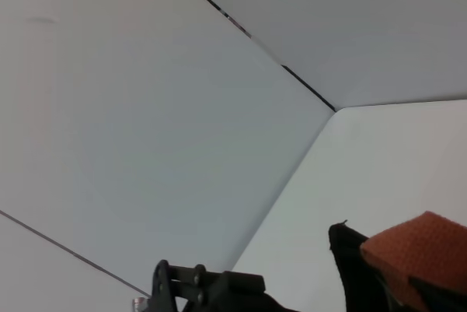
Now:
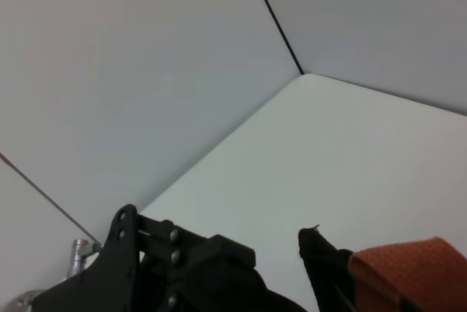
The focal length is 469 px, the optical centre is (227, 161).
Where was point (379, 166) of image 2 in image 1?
[423, 172]
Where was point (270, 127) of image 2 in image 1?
[317, 170]
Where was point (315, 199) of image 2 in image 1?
[372, 222]
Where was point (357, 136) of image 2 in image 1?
[396, 151]
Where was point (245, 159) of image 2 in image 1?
[303, 205]
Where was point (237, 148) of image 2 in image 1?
[293, 198]
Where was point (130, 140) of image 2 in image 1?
[194, 219]
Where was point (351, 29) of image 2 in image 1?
[356, 58]
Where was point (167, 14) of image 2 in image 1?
[194, 101]
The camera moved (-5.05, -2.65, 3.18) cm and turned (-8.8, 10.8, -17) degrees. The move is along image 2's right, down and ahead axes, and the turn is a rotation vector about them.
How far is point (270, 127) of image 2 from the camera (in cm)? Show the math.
Same point in image 1: (317, 170)
Lens distortion: small
Without the rotation = (317, 170) rotated by (8.8, -10.8, 17) degrees = (233, 112)
Shift in x = 233 - 270 = -37 px
Pixels from centre = 233 - 227 = 6 px
Depth = (focal length · move right - pixels from centre · move ahead) / shift = (469 · (-5.05) - 6 · 3.18) / (-37) = (-2368.45 - 19.08) / (-37) = -2387.53 / (-37) = 64.5 cm
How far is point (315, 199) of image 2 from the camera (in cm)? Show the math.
Same point in image 1: (372, 222)
Lens distortion: small
Without the rotation = (372, 222) rotated by (8.8, -10.8, 17) degrees = (267, 175)
Shift in x = 267 - 315 = -48 px
Pixels from centre = 267 - 227 = 40 px
Depth = (focal length · move right - pixels from centre · move ahead) / shift = (469 · (-5.05) - 40 · 3.18) / (-48) = (-2368.45 - 127.2) / (-48) = -2495.65 / (-48) = 52.0 cm
